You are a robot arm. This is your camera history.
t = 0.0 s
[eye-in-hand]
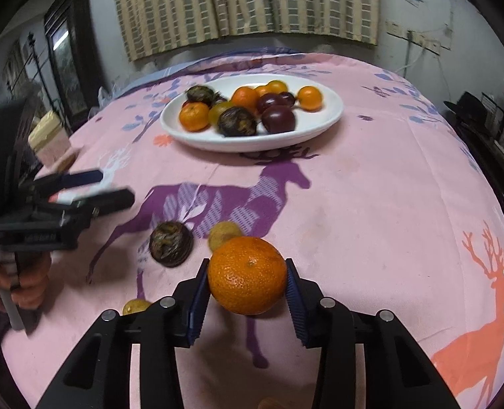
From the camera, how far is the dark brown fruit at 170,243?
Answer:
About 5.4 inches.
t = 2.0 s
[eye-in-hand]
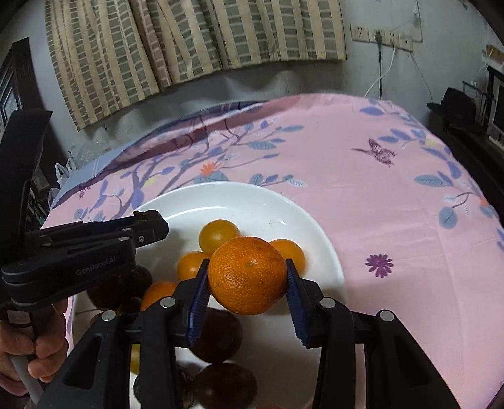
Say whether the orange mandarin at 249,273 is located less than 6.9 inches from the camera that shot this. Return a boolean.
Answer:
True
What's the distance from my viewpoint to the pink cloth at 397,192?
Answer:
About 7.9 inches.
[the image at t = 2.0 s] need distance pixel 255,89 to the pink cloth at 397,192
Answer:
About 31.5 inches.
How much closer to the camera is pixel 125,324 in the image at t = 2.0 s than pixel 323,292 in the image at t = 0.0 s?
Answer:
2.3 inches.
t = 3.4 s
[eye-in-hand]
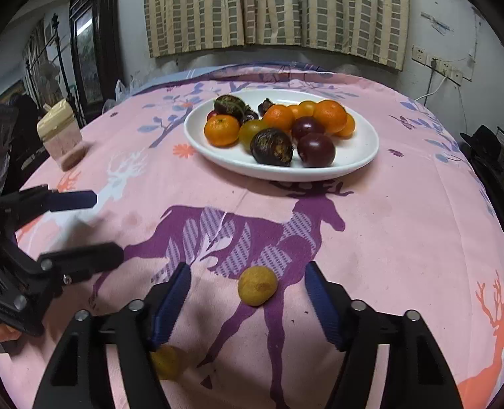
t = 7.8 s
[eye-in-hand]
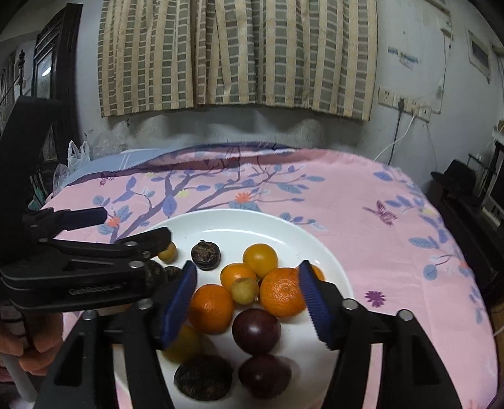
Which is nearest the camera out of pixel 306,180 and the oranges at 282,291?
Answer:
The oranges at 282,291.
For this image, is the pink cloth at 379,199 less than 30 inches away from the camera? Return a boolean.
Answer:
True
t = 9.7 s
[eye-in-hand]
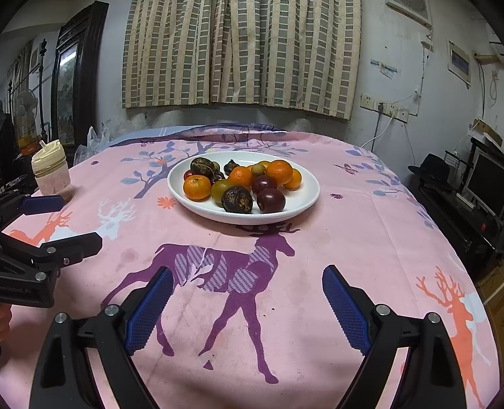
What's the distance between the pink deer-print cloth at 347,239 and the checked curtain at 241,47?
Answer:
About 41.1 inches.
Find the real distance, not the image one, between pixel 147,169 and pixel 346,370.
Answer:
About 19.2 inches.
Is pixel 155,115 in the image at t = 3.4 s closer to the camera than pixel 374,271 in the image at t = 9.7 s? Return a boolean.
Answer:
False
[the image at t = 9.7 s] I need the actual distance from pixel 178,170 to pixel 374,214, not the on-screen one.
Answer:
About 14.0 inches.
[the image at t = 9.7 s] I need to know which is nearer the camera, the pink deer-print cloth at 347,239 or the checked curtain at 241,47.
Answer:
The pink deer-print cloth.
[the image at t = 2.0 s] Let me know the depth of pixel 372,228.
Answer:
About 6.9 inches.
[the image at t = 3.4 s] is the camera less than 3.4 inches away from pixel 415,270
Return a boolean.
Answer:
False
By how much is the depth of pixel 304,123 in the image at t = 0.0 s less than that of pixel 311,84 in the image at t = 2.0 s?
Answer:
20.3 inches.
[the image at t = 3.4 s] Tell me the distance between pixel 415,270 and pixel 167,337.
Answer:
About 7.2 inches.
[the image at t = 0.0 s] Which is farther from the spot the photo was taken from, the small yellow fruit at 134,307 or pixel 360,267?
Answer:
Pixel 360,267.
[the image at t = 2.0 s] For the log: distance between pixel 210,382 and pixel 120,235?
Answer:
About 4.2 inches.
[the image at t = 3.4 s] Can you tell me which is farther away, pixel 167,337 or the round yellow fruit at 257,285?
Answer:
The round yellow fruit at 257,285.
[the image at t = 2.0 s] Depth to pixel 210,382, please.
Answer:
About 3.1 inches.
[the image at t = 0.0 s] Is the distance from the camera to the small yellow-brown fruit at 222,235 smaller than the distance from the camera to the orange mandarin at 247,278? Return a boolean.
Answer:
False
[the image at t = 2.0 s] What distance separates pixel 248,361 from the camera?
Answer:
About 4.6 inches.
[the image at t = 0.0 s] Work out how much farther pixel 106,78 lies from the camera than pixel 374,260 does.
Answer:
About 38.3 inches.
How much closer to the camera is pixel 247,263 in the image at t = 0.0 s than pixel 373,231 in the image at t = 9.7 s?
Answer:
6.9 inches.
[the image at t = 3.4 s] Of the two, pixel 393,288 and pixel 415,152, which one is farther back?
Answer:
Pixel 415,152.
